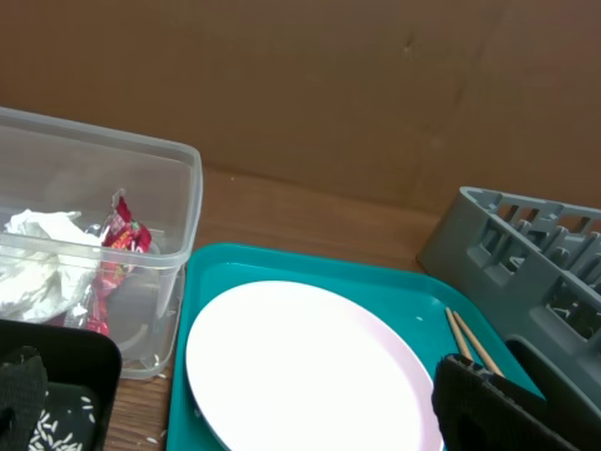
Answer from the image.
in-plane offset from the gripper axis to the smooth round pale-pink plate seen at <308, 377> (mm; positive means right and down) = (51, 163)
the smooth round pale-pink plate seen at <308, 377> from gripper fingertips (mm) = 229
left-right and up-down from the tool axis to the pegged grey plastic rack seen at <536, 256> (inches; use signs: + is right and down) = (11, 4)
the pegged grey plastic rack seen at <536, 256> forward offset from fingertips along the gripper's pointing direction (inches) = 10
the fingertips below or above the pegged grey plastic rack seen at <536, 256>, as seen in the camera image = below
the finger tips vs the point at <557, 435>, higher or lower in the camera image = higher
